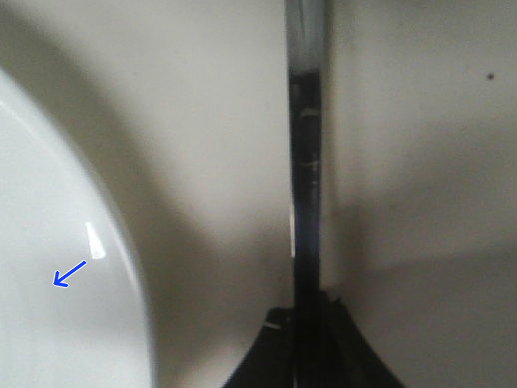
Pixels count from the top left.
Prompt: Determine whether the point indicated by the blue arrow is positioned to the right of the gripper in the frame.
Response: no

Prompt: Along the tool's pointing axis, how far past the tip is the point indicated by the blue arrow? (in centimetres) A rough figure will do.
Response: roughly 1 cm

